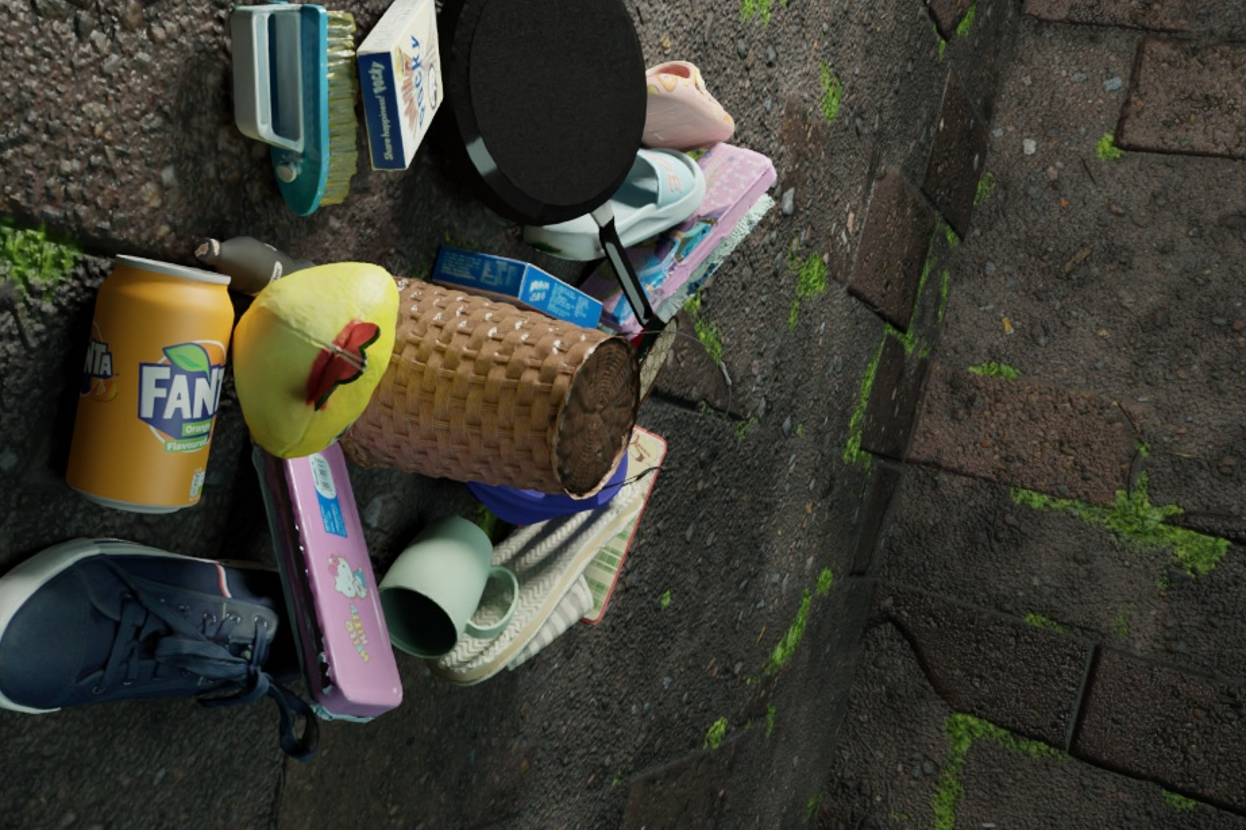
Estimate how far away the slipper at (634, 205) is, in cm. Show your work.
Edges: (551, 255), (695, 159)
Physical span across the view ≈ 16.3 cm
Apparent span = √((695 - 551)² + (255 - 159)²) = 173 px
Focal length ≈ 1240 px
Depth = focal length × physical span / apparent span = 1240 × 16.3 / 173 = 116.8 cm
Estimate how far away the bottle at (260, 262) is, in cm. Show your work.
Edges: (194, 251), (313, 265)
Physical span across the view ≈ 7.9 cm
Apparent span = √((313 - 194)² + (265 - 251)²) = 120 px
Depth = focal length × physical span / apparent span = 1240 × 7.9 / 120 = 81.6 cm
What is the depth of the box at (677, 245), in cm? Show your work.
Edges: (753, 150), (602, 327)
Physical span across the view ≈ 23.5 cm
Apparent span = √((753 - 602)² + (327 - 150)²) = 233 px
Depth = focal length × physical span / apparent span = 1240 × 23.5 / 233 = 125.1 cm
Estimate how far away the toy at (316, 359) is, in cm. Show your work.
Edges: (312, 266), (312, 454)
Physical span across the view ≈ 12.1 cm
Apparent span = 454 - 266 = 188 px
Depth = focal length × physical span / apparent span = 1240 × 12.1 / 188 = 79.8 cm
